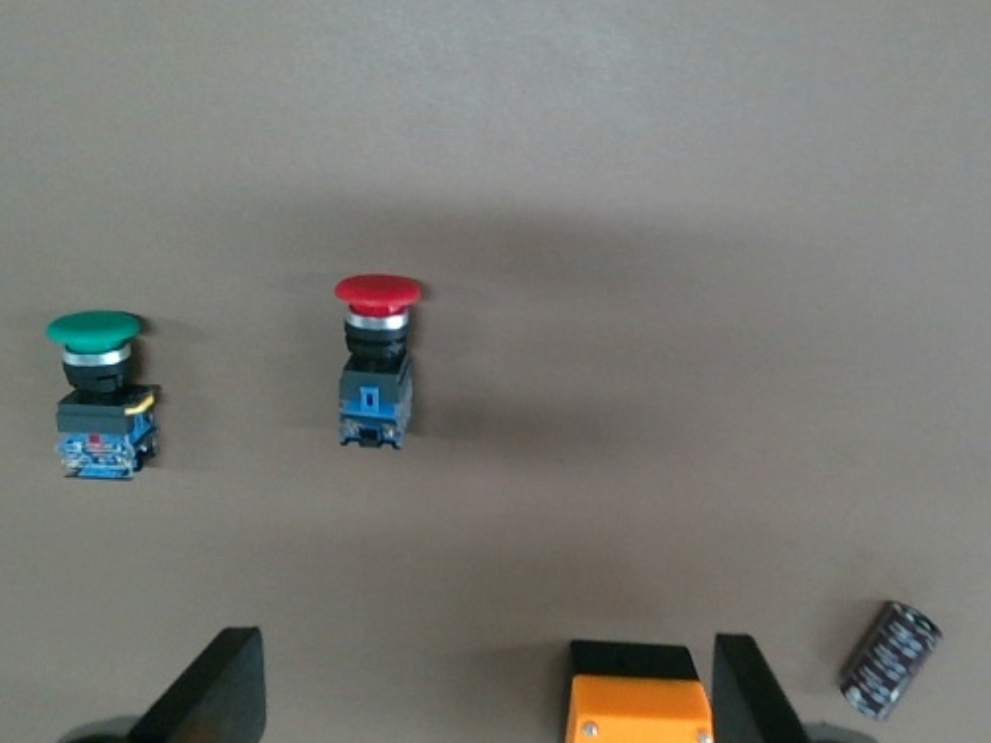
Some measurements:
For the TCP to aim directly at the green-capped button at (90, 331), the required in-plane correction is 0.20 m left and 0.06 m up.
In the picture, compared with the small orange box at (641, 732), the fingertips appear higher.
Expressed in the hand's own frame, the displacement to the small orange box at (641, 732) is 0.06 m right, 0.15 m down and 0.21 m forward.
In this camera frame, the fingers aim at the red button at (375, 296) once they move up.
